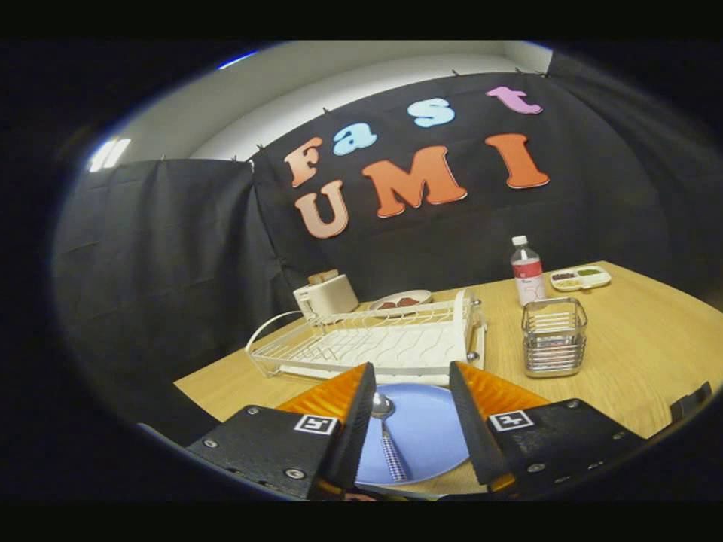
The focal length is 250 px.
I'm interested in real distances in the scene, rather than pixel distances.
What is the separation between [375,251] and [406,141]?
0.49m

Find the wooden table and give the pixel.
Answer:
[666,339]

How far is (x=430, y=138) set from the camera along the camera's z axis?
72.0 centimetres

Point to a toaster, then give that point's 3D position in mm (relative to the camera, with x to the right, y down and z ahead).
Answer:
[326, 295], at (-111, 86, 762)

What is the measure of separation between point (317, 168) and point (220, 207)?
1.751ft

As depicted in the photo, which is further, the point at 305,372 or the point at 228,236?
the point at 228,236

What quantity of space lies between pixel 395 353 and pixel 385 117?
926 millimetres

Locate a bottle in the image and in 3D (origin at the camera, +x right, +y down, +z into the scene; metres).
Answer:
(528,272), at (0.328, 0.001, 0.409)

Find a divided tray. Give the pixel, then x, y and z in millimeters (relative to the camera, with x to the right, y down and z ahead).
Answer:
[581, 278], at (539, 14, 433)

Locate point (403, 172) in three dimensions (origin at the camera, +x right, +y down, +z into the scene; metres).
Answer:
(0.135, -0.401, 0.800)

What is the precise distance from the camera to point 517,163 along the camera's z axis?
23.59 inches

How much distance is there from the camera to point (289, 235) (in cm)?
115.1

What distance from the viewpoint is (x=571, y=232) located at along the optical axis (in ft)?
1.85

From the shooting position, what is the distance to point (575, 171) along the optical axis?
1.636 ft

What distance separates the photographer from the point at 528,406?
7.0 centimetres

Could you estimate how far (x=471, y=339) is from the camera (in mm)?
390

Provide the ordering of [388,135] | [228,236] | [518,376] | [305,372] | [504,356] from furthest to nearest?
[228,236] → [388,135] → [305,372] → [504,356] → [518,376]

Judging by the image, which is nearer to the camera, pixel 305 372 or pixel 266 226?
pixel 305 372

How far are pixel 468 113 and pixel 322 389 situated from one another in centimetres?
94.3

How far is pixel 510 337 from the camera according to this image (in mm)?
358

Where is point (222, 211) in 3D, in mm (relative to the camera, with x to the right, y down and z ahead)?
(-704, -341, 1058)
